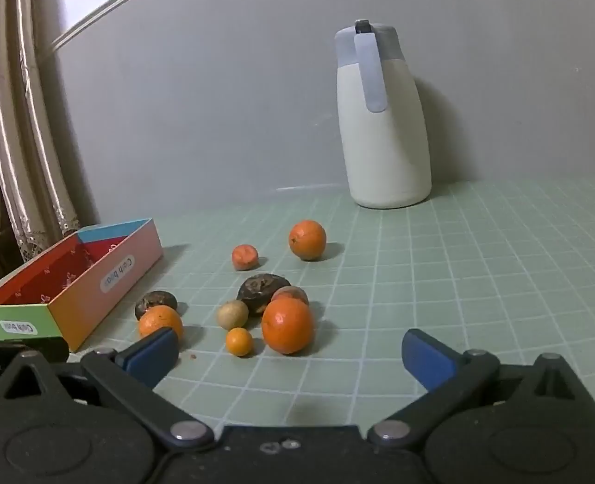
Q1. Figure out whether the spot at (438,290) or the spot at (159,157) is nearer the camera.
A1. the spot at (438,290)

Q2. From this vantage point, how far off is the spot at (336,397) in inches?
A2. 7.7 inches

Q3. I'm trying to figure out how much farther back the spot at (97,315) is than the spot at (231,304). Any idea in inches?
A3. 1.9 inches

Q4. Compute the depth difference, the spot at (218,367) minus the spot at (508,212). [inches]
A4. -6.1 inches

